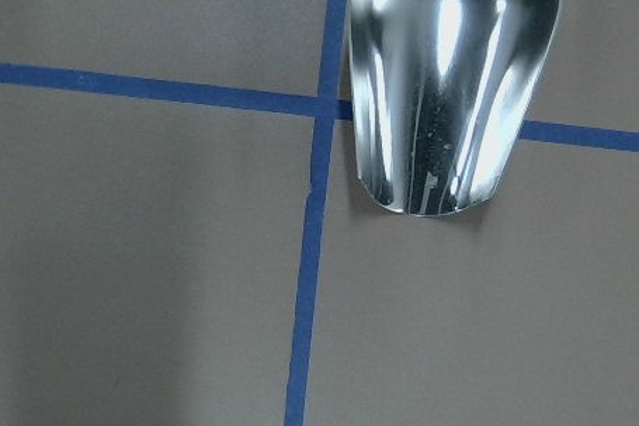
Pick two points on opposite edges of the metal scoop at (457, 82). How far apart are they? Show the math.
Actual span ≈ 8.5 cm
Edges: (353, 82), (535, 82)
Apparent span = 535 − 353 = 182 px
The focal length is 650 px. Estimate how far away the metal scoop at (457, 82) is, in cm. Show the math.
Depth = focal length × actual span / apparent span = 650 × 8.5 / 182 = 30.4 cm
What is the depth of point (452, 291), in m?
0.338
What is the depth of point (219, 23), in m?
0.325
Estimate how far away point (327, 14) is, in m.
0.328
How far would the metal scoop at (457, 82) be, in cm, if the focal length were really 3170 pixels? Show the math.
Depth = focal length × actual span / apparent span = 3170 × 8.5 / 182 = 148.0 cm
